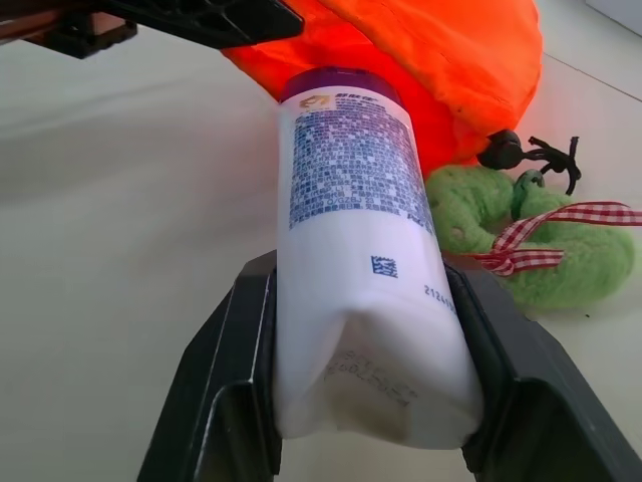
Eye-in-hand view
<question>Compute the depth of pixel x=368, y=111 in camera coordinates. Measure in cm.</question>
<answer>Roughly 10.0 centimetres.</answer>
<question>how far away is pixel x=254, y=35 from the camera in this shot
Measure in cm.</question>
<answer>The camera is 12.8 centimetres from pixel x=254, y=35.</answer>
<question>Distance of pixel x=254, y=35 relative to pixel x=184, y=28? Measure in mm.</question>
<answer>I get 23 millimetres.</answer>
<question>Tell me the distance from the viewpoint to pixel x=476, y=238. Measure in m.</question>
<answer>Estimated at 0.138 metres.</answer>
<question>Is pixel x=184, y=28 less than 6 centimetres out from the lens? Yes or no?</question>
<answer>no</answer>
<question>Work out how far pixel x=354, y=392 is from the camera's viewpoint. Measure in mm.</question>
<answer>That's 64 millimetres.</answer>
